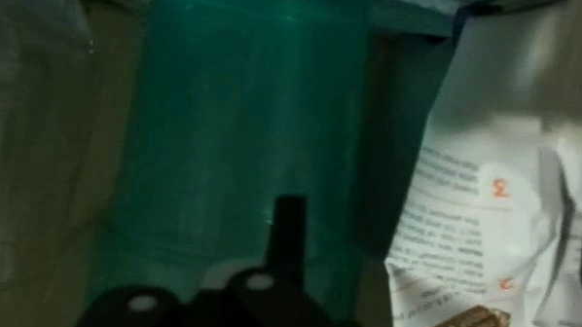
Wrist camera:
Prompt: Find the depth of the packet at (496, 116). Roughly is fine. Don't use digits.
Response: One hundred sixty-three millimetres.

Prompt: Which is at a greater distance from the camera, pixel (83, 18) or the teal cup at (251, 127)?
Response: Pixel (83, 18).

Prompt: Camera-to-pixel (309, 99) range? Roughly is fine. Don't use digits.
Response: Two hundred eight millimetres.

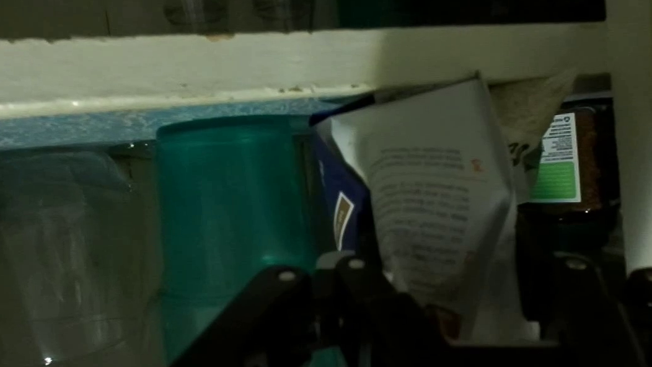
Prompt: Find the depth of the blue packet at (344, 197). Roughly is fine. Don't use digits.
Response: One hundred seventy-four millimetres.

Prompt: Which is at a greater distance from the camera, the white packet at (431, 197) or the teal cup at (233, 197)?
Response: The teal cup.

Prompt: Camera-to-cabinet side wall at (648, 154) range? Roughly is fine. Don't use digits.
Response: One hundred seventy-nine millimetres.

